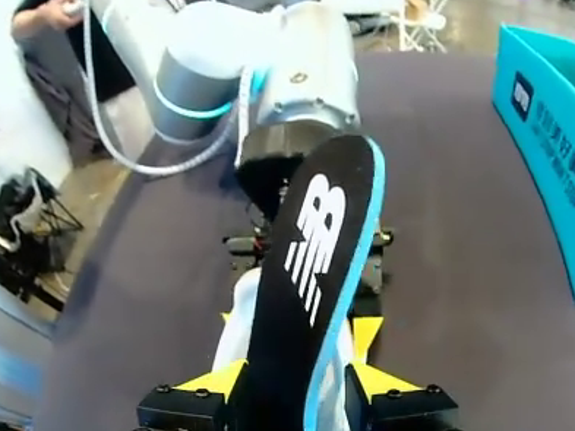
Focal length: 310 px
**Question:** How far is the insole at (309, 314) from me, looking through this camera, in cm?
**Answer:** roughly 9.2 cm

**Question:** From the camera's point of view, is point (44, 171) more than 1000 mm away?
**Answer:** yes

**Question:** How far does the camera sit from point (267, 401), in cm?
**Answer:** roughly 9.4 cm

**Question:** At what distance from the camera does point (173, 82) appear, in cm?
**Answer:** roughly 28.3 cm

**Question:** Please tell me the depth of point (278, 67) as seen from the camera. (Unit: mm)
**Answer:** roughly 266 mm

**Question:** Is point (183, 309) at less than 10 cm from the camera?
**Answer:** no

